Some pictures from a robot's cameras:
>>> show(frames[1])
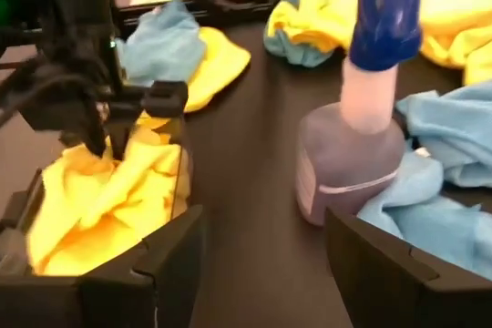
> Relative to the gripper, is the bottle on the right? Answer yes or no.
yes
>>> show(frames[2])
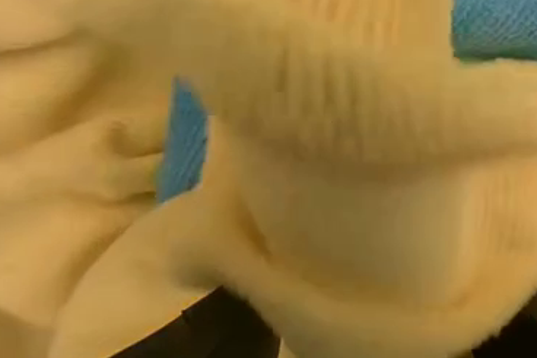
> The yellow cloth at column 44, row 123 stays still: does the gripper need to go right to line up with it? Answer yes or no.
no
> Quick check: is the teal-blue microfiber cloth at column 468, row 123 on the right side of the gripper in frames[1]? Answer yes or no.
yes
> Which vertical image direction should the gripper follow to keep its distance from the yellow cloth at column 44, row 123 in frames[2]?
down
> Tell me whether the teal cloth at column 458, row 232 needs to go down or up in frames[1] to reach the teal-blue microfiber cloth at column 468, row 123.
up
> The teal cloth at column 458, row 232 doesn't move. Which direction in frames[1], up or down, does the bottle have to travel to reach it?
down
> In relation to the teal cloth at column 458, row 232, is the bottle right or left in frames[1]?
left
